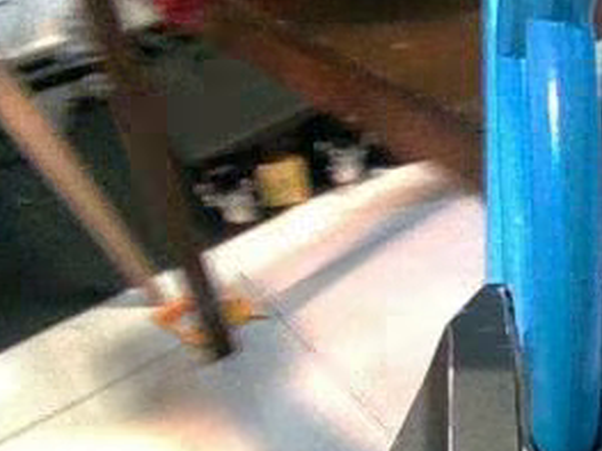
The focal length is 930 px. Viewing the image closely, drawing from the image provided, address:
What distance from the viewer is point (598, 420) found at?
0.075 metres

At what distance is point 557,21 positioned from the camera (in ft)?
0.255

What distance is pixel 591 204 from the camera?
7.2 cm

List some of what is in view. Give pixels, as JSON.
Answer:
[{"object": "blue wire hanger", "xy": [564, 117]}]

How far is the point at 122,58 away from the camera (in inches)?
48.10

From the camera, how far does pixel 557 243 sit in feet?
0.236

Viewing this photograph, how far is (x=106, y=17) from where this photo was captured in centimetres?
118.3
